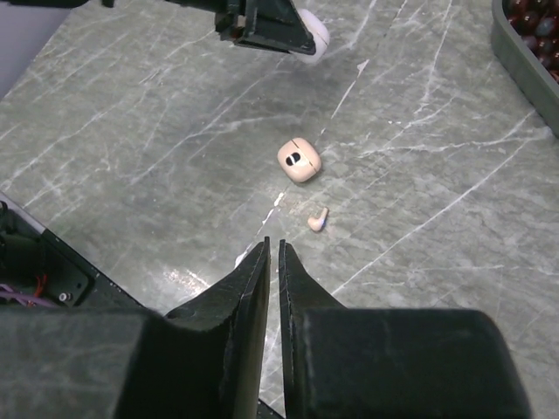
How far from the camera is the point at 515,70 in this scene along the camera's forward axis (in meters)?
0.395

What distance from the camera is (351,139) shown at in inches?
17.15

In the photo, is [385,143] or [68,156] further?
[68,156]

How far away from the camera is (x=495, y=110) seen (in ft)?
1.348

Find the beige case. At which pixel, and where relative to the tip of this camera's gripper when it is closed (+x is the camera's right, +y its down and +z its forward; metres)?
[299,159], offset (0.021, -0.077, 0.266)

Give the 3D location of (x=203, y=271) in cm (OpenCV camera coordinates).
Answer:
(-10.2, 7.9, 42.8)

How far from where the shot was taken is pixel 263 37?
1.100 feet

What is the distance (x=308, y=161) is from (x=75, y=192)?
1.123 ft

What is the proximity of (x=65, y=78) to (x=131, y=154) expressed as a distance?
0.200 meters

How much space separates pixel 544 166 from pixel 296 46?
308 millimetres

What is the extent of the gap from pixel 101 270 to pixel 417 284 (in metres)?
0.398

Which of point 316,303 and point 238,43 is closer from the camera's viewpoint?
point 316,303

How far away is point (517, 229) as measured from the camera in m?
0.374

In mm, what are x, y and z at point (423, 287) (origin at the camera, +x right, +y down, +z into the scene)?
(151, 88, 377)

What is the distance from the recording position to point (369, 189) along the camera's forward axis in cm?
41.5

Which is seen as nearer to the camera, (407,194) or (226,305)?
(226,305)

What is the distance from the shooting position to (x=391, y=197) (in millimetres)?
408

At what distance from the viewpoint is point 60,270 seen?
45.3cm
